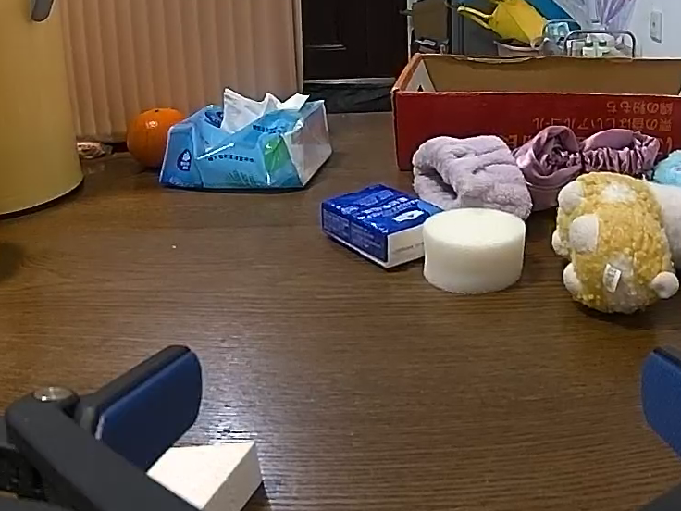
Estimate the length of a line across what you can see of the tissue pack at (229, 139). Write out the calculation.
Real size ≈ 14.9 cm
Opposite edges: (167, 135), (332, 146)
Size in the image = √((332 − 167)² + (146 − 135)²) = 165 px
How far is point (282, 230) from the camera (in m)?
0.48
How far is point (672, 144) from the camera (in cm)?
57.5
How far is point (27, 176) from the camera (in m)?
0.51
